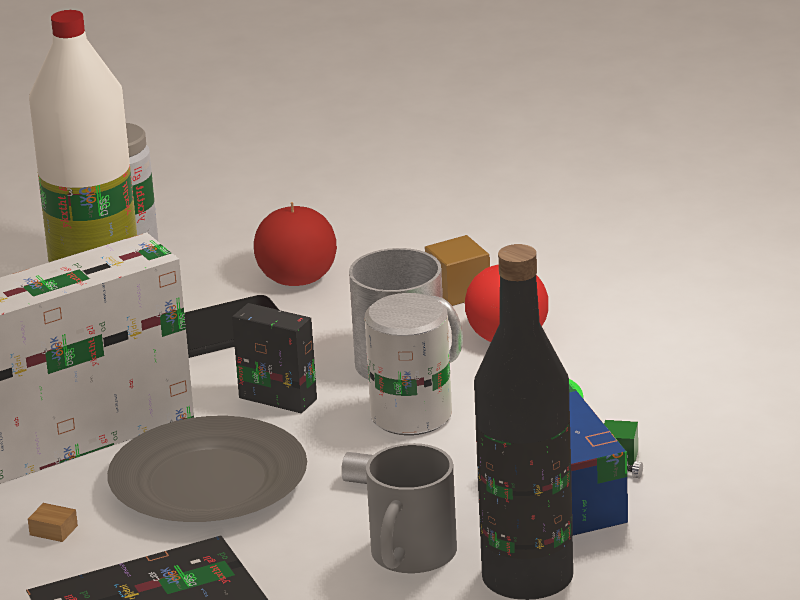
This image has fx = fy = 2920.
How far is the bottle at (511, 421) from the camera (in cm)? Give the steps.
Real span ~ 7.5 cm
Opposite edges: (475, 423), (569, 420)
Apparent span = sqrt((569 - 475)**2 + (423 - 420)**2) = 94 px
Distance from the camera = focal length * real span / apparent span = 2920 * 7.5 / 94 = 233.0 cm
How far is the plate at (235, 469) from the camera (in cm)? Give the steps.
Real span ~ 17.4 cm
Opposite edges: (108, 469), (305, 469)
Apparent span = 305 - 108 = 197 px
Distance from the camera = focal length * real span / apparent span = 2920 * 17.4 / 197 = 257.9 cm
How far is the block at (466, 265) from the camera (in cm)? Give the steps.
Real span ~ 5.1 cm
Opposite edges: (442, 275), (489, 257)
Apparent span = sqrt((489 - 442)**2 + (275 - 257)**2) = 50 px
Distance from the camera = focal length * real span / apparent span = 2920 * 5.1 / 50 = 297.8 cm
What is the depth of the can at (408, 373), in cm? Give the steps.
Real span ~ 12.6 cm
Opposite edges: (405, 293), (411, 434)
Apparent span = sqrt((411 - 405)**2 + (434 - 293)**2) = 141 px
Distance from the camera = focal length * real span / apparent span = 2920 * 12.6 / 141 = 260.9 cm
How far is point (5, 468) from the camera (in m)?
2.584
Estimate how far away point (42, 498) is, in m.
2.564
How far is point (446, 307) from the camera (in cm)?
266.3
